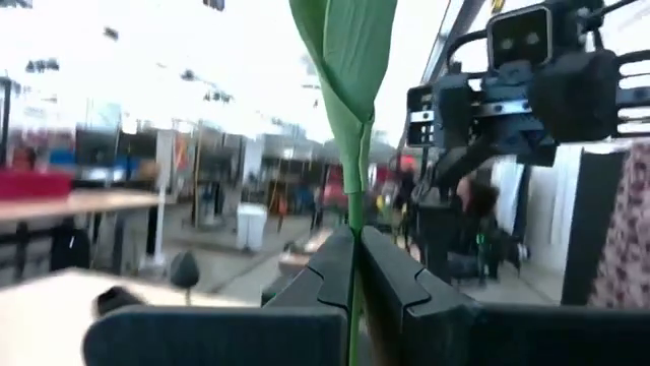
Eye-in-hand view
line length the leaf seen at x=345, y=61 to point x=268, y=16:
13.5 feet
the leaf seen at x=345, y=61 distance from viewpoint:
0.3 feet
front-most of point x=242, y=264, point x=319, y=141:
point x=242, y=264
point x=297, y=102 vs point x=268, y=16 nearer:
point x=268, y=16
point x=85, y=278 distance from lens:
3.6 feet
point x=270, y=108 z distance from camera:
17.8 feet
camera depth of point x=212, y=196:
17.4 feet
